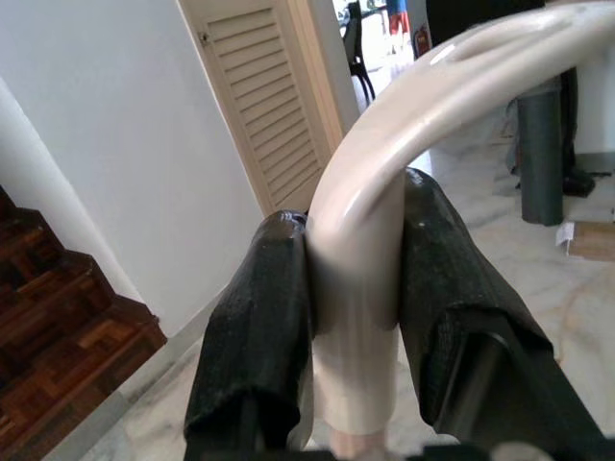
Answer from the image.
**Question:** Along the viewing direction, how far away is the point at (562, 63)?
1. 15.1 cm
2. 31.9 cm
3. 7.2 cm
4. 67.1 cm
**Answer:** 3. 7.2 cm

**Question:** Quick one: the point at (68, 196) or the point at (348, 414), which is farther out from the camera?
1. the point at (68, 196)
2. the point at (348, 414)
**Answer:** 1. the point at (68, 196)

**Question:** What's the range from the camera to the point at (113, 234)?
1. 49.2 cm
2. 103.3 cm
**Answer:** 2. 103.3 cm

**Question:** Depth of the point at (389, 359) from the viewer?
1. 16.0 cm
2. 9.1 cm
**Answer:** 2. 9.1 cm

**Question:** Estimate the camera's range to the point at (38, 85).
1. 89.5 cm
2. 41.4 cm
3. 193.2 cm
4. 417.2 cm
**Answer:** 1. 89.5 cm

